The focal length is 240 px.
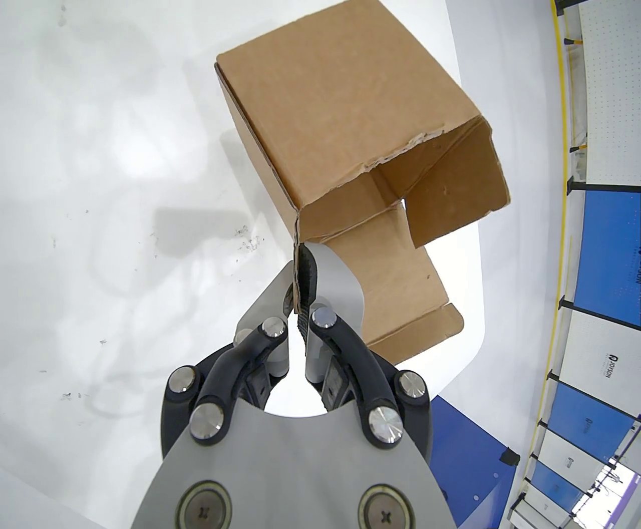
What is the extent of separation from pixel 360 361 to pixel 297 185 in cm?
6.2

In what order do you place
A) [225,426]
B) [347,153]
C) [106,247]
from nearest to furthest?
[225,426] < [347,153] < [106,247]

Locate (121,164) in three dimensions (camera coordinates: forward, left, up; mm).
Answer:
(164, 126, 68)

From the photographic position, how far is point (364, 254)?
17.2 cm

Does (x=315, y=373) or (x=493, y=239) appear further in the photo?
(x=493, y=239)

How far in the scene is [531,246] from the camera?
1.86m

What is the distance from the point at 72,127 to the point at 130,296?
0.12 metres

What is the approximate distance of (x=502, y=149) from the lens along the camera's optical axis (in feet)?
4.61

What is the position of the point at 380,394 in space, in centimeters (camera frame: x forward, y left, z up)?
(6.3, -2.1, -3.5)

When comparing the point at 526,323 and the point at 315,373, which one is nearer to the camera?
the point at 315,373

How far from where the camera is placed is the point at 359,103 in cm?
8.9

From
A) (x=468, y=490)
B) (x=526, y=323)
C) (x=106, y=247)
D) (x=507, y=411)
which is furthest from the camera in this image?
(x=507, y=411)

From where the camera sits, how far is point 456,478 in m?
0.37

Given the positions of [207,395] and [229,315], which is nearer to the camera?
[207,395]

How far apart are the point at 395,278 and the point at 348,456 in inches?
5.24

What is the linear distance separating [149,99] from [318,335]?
0.20m

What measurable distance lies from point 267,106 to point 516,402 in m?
4.11

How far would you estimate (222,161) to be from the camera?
190mm

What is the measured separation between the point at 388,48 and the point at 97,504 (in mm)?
414

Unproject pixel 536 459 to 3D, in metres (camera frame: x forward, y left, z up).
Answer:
(3.610, -4.026, -3.363)

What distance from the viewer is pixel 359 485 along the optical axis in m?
0.05

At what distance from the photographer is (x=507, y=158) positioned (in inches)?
57.03

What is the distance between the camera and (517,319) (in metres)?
2.09
